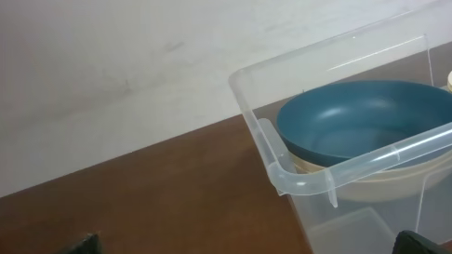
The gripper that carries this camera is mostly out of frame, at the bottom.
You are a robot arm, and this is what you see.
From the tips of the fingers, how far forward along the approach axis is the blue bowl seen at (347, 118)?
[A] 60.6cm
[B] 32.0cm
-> [B] 32.0cm
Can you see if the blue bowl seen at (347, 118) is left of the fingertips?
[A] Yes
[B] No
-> [B] No
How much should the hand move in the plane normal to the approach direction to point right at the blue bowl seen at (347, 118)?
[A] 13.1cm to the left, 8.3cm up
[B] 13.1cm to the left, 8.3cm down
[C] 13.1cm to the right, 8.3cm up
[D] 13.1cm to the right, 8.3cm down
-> [D] 13.1cm to the right, 8.3cm down
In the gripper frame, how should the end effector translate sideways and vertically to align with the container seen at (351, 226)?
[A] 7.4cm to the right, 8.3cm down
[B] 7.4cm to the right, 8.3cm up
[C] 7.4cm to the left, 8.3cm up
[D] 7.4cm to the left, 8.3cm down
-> [A] 7.4cm to the right, 8.3cm down
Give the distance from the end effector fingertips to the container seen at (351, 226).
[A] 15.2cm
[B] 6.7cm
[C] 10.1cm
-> [A] 15.2cm
